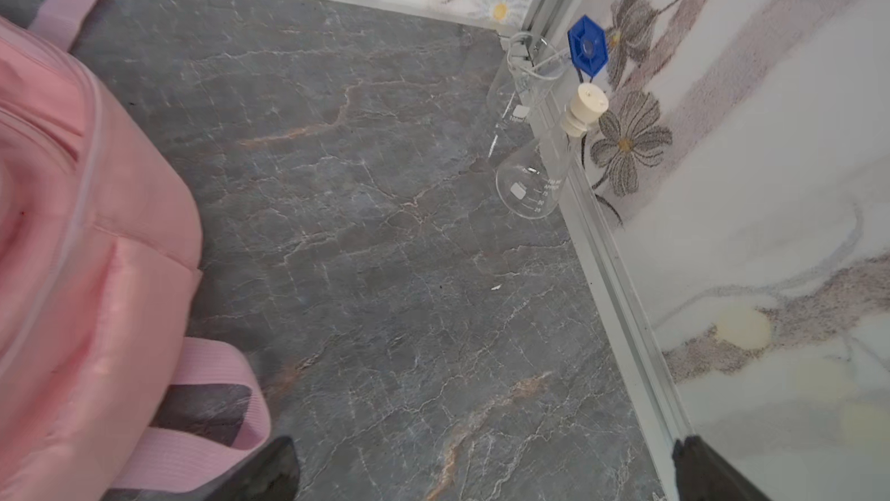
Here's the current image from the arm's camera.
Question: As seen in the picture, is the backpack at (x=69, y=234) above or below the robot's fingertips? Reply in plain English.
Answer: In the picture, the backpack at (x=69, y=234) is above the robot's fingertips.

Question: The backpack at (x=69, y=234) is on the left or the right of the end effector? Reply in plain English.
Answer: Pretty sure it's left.

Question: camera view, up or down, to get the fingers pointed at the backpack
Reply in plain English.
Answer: Move the hand up.

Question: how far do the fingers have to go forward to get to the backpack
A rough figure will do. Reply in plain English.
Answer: Roughly 9 centimeters.

